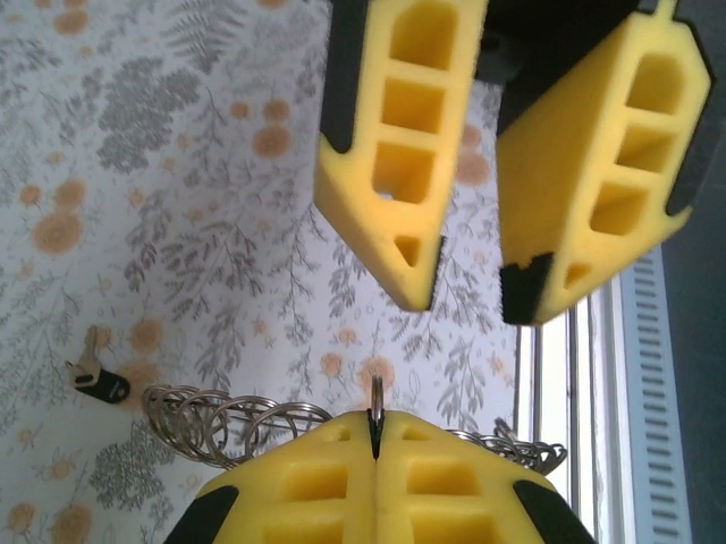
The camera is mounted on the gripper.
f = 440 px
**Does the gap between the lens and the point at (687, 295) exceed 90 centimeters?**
No.

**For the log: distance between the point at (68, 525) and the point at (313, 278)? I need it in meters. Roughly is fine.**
Approximately 0.26 meters.

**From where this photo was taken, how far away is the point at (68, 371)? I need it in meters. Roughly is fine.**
Approximately 0.36 meters.

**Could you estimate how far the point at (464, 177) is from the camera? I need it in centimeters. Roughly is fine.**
Approximately 43 centimeters.

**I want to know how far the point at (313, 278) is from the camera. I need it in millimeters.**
Approximately 395 millimeters.

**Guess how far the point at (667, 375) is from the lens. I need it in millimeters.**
Approximately 363 millimeters.

